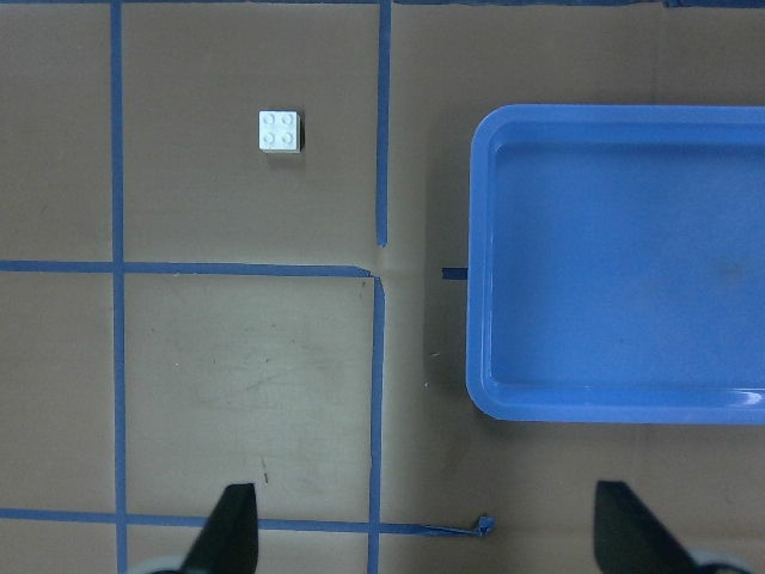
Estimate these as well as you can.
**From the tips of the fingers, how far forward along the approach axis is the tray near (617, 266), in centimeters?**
~34.2 cm.

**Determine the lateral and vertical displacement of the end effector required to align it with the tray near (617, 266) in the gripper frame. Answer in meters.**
Right 0.191 m / up 0.040 m.

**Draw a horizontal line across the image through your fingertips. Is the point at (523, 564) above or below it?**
Below.

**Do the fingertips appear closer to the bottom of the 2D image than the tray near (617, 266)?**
Yes.

